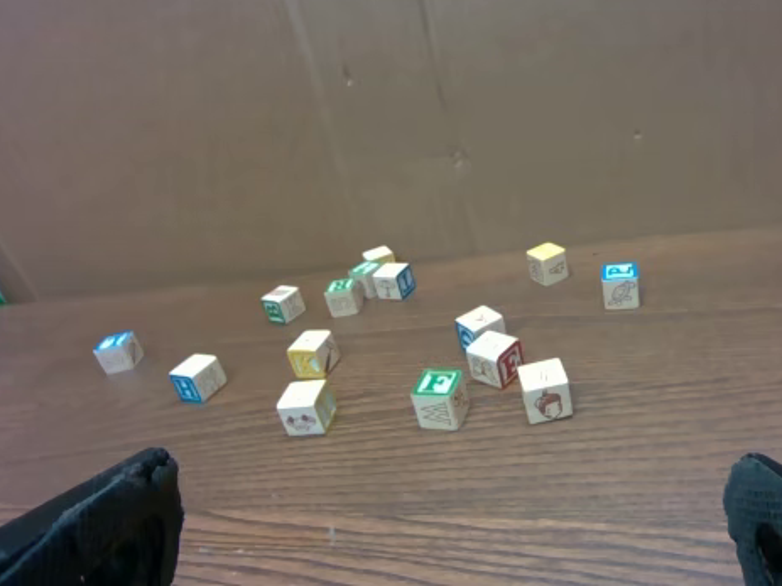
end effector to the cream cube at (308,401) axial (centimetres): 26
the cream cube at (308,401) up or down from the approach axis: down
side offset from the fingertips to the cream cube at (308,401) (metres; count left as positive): +0.12
